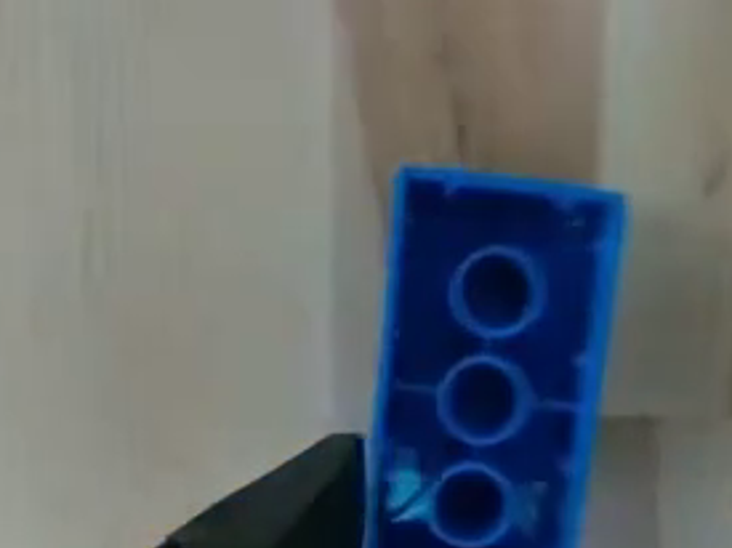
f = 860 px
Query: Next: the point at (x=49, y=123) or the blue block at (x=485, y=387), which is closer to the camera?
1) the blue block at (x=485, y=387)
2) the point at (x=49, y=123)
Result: 1
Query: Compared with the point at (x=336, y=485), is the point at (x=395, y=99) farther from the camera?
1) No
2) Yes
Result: 2
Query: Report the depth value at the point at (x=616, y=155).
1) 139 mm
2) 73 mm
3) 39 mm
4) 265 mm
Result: 1
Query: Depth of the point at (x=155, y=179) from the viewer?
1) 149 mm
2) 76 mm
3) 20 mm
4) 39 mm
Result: 1
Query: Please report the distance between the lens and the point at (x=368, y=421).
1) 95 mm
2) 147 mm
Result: 2
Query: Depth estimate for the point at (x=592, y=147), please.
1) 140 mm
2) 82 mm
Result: 1
